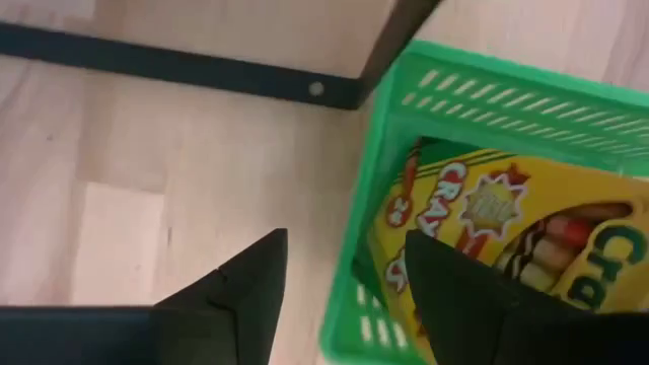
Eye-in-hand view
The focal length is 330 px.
### The green bin at pixel (487, 96) — how far ahead of the fingertips along the approach axis?
3.8cm

### Gripper-to-green bin at pixel (487, 96) alignment offset, please.
5.5cm to the right, 4.3cm up

